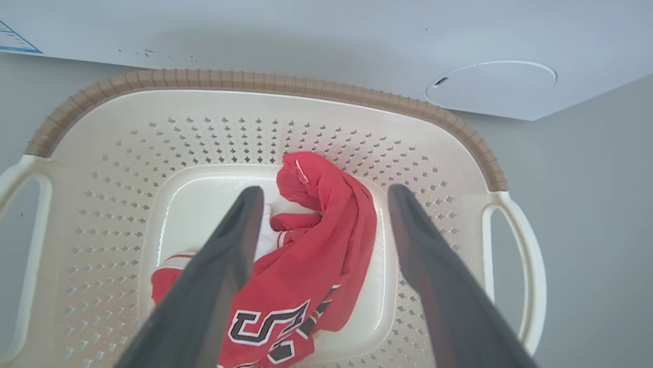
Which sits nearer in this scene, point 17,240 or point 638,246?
point 17,240

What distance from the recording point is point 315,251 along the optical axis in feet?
0.836

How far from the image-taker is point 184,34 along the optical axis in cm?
26.3

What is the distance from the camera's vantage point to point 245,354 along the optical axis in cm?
24.0

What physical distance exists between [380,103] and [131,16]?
0.207 metres

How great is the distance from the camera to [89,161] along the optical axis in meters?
0.211

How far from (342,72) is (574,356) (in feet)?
1.465

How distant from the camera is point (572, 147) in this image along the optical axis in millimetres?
439

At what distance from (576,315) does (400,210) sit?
454 millimetres

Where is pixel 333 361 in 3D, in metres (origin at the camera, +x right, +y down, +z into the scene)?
(0.007, 0.176, 0.320)

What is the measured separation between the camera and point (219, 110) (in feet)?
0.808

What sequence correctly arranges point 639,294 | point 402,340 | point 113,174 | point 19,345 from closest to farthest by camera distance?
point 19,345 → point 113,174 → point 402,340 → point 639,294

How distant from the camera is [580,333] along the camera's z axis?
0.396 m

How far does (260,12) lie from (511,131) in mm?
364

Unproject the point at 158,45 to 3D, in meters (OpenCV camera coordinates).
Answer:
(-0.151, -0.124, 0.284)

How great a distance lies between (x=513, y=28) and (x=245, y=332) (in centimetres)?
28.7

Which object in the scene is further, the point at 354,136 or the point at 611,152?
the point at 611,152

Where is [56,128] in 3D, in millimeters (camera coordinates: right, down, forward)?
(-147, -30, 172)

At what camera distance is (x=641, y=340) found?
1.332 ft

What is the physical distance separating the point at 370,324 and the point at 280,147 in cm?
21.1

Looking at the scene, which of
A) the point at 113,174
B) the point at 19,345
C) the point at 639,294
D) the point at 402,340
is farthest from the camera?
the point at 639,294

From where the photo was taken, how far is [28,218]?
294 millimetres

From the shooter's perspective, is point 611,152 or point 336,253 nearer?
point 336,253
